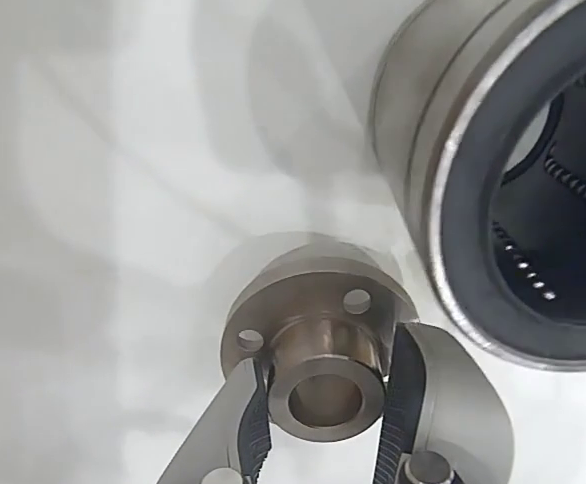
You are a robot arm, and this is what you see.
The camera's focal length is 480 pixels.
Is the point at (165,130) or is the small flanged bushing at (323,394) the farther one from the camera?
The point at (165,130).

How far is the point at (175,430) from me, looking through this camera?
About 6.7in.

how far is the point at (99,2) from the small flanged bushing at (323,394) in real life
About 4.0in.

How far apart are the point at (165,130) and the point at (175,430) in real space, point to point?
About 4.1in.

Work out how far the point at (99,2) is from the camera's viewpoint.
About 4.6in.

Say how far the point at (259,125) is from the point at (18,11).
About 2.3in.

